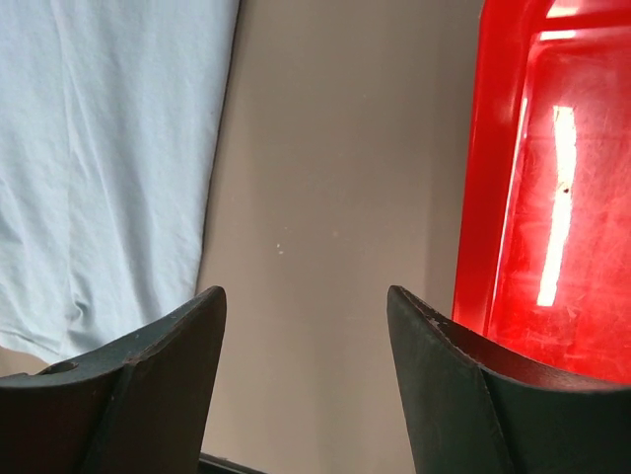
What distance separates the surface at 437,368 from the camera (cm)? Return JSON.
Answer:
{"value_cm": 9.2}
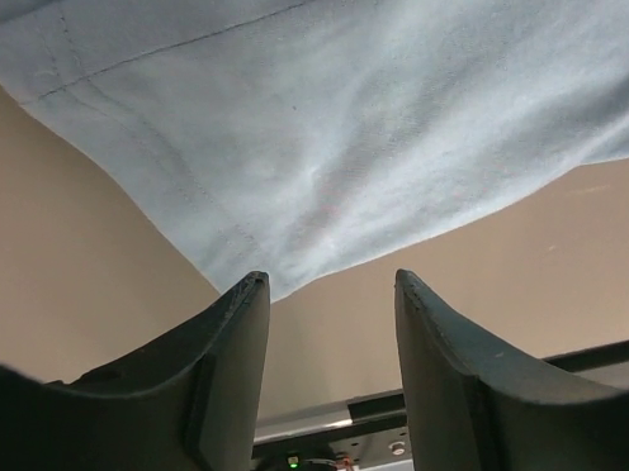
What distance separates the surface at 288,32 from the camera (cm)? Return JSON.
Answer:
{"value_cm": 13.1}
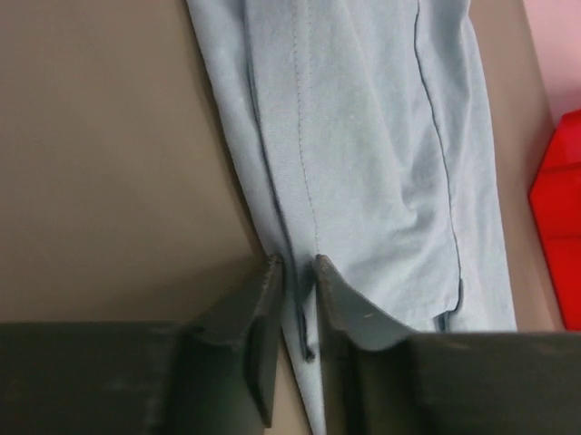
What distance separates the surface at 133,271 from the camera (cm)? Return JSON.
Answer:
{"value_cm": 10.9}
